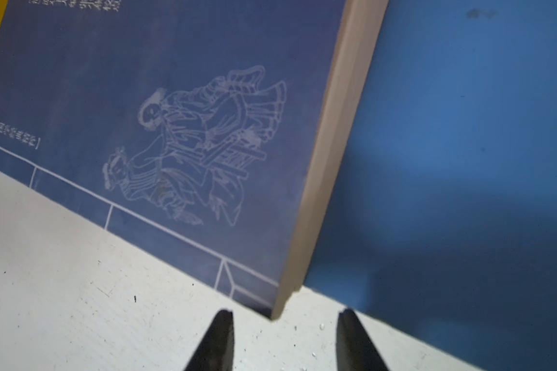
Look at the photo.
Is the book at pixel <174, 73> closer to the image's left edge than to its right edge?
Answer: yes
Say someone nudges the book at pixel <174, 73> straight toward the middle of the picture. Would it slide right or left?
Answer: right
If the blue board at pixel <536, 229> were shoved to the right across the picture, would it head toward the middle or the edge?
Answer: the edge
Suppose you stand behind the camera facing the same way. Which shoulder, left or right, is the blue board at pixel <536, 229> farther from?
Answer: left
